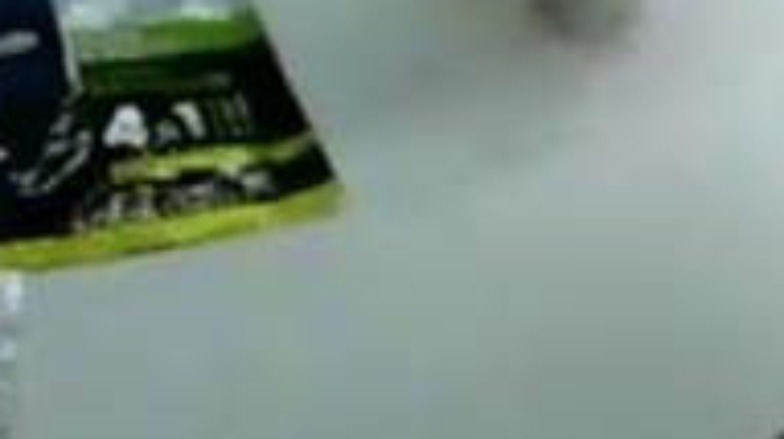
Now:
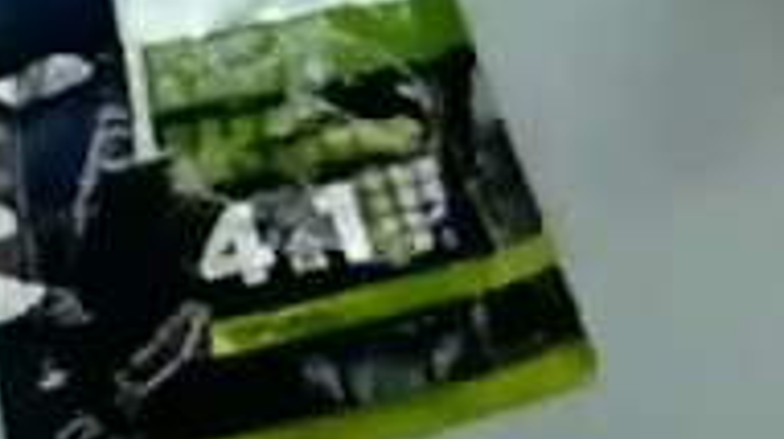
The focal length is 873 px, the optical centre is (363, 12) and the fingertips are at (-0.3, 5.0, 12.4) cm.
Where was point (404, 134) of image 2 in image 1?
[226, 82]
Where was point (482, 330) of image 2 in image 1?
[274, 175]
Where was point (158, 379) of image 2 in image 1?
[79, 198]
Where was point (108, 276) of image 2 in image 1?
[47, 145]
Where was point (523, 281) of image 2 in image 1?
[299, 153]
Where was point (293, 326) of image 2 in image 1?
[161, 169]
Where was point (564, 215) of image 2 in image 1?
[324, 124]
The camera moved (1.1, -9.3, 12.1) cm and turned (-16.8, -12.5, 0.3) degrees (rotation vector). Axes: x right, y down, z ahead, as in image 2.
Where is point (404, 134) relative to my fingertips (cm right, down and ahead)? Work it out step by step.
Match in image 1: (226, 82)
Lens distortion: small
Corrected for the turn = (226, 82) rotated by (16.8, 12.5, -0.3) degrees = (418, -177)
Disparity in y = -177 - 134 = -311 px
Pixels from centre = -177 - 12 = -189 px
Depth = (focal length * move down - pixels from centre * move ahead) / disparity = (873 * (-9.3) - (-189) * 12.1) / (-311) = (-8118.9 - (-2286.9)) / (-311) = -5832 / (-311) = 18.8 cm
Right of the camera = (x - centre x) * depth / focal length = (404 - 363) * 18.8 / 873 = 0.9 cm
Down from the camera = (y - centre y) * depth / focal length = (134 - 12) * 18.8 / 873 = 2.6 cm
Offset = (right, down, depth) - fingertips = (0.9, 2.6, 18.8) - (-0.3, 5.0, 12.4) = (1.2, -2.4, 6.4) cm
Between the fingers? no
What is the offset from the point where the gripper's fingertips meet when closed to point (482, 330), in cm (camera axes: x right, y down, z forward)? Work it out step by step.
Match in image 1: (274, 175)
Lens distortion: noticeable, but triangulation still works here
Corrected for the turn = (274, 175) rotated by (16.8, 12.5, -0.3) degrees = (467, -84)
Disparity in y = -84 - 330 = -414 px
Pixels from centre = -84 - 12 = -96 px
Depth = (focal length * move down - pixels from centre * move ahead) / disparity = (873 * (-9.3) - (-96) * 12.1) / (-414) = (-8118.9 - (-1161.6)) / (-414) = -6957.3 / (-414) = 16.8 cm
Right of the camera: about 2.4 cm
Down from the camera: about 6.5 cm
Offset = (right, down, depth) - fingertips = (2.4, 6.5, 16.8) - (-0.3, 5.0, 12.4) = (2.7, 1.5, 4.4) cm
Between the fingers? no
